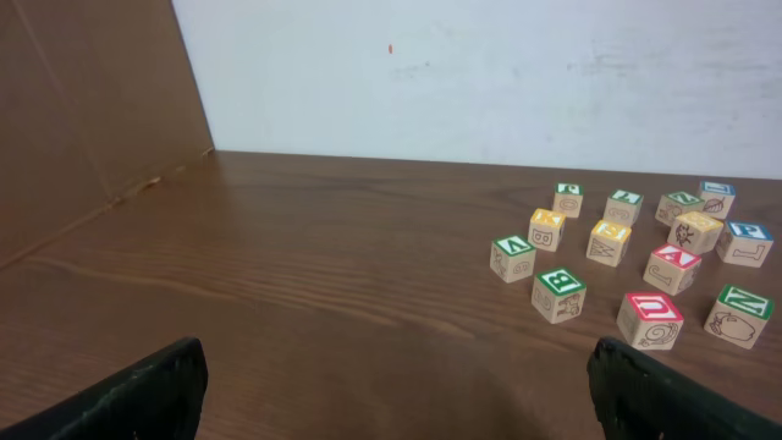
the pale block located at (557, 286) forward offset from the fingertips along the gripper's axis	19 cm
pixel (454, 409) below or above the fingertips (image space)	below
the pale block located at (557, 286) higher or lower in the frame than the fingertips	higher
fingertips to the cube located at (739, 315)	32 cm
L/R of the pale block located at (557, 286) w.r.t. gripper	right
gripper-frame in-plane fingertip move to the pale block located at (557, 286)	right: 13 cm / down: 12 cm
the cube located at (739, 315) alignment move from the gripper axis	right: 25 cm / down: 12 cm
